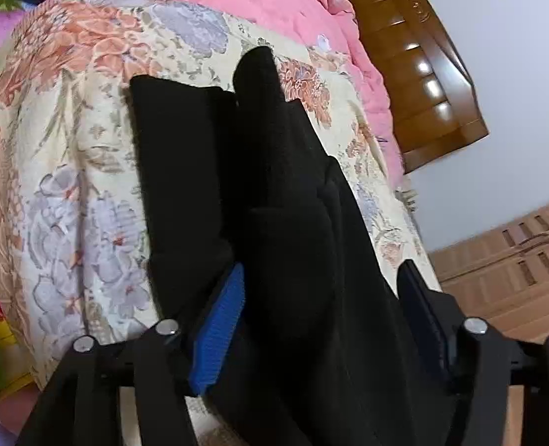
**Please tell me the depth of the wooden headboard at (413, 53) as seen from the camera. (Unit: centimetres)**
137.1 centimetres.

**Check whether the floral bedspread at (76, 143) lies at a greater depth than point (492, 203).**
No.

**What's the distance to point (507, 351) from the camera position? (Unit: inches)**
2.2 inches.

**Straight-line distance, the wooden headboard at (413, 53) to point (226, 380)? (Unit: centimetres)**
177.8 centimetres.

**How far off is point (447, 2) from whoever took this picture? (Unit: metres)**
1.254 metres.

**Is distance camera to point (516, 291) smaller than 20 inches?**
No.

